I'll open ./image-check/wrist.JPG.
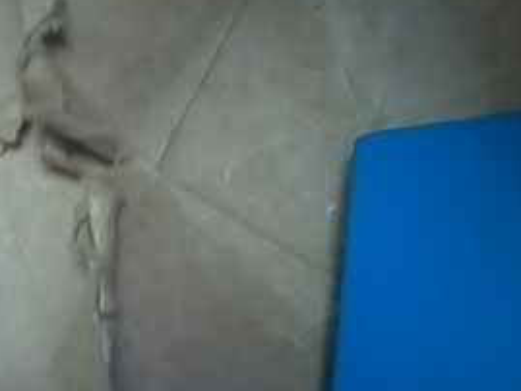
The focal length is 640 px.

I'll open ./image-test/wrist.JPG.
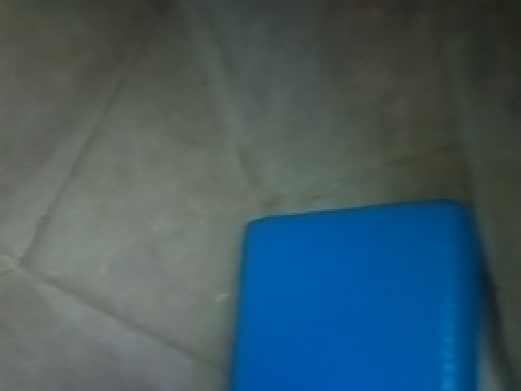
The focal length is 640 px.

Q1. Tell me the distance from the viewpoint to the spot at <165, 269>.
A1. about 10.0 cm

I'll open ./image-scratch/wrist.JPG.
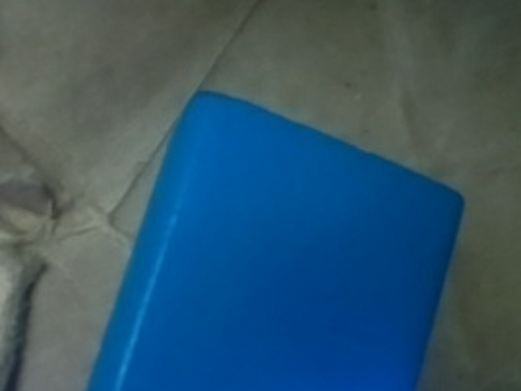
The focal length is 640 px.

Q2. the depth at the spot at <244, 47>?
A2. about 9.7 cm

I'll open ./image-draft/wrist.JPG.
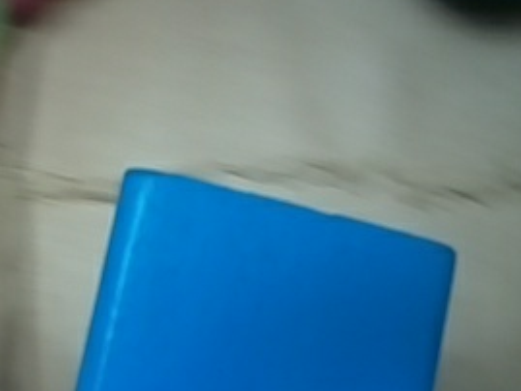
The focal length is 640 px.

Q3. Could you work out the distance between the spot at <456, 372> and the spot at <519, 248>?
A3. about 3.2 cm

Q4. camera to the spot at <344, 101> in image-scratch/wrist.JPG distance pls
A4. about 10.0 cm

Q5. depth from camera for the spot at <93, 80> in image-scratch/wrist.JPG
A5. about 9.0 cm

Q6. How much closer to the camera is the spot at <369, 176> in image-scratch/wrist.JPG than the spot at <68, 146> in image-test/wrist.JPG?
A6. 2.3 cm

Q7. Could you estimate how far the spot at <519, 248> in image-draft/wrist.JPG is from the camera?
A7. about 15.5 cm

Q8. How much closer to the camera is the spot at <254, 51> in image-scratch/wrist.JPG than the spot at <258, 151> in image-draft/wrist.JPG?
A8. 5.8 cm

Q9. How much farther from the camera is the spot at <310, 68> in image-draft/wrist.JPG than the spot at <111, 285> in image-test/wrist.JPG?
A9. 6.3 cm

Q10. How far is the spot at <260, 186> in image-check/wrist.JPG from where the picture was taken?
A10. about 11.8 cm

